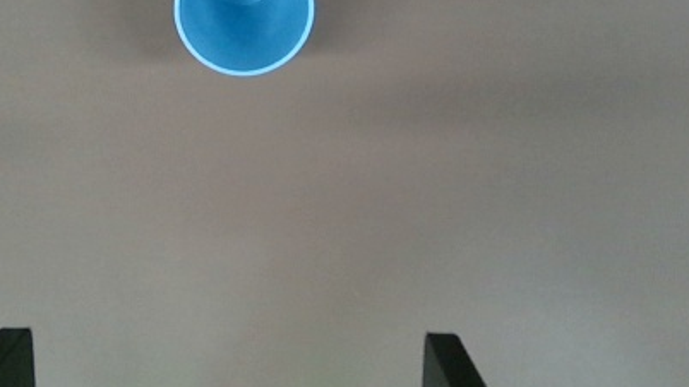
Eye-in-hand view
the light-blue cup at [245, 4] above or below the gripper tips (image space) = above
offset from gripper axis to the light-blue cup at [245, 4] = left 0.4 inches and up 3.8 inches
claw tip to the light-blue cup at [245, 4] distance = 13.4 inches
